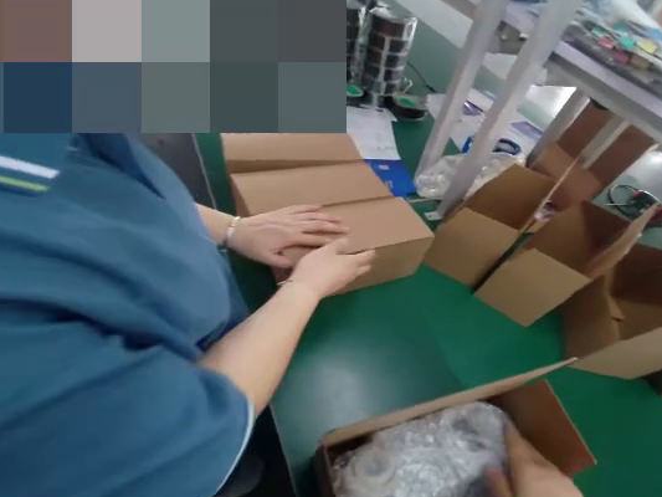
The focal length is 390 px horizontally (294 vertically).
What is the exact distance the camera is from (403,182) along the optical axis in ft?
2.891

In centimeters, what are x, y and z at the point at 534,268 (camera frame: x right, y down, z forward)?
(28.9, 4.0, 50.8)

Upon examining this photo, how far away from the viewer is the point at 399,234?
0.576 m

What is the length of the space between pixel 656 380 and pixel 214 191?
0.912m

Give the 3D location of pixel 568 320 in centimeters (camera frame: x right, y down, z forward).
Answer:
(40.0, 17.0, 59.5)

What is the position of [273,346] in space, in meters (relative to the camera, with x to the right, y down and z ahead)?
(-0.046, 0.114, 0.378)

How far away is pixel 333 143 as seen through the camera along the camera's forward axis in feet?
2.302

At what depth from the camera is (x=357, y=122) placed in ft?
3.588

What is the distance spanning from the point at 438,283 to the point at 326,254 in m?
0.292

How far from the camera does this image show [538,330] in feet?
2.039

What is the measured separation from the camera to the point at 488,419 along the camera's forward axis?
1.362 ft

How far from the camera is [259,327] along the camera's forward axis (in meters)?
0.386

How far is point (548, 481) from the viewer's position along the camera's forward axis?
1.027ft

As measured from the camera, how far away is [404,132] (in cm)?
106.8
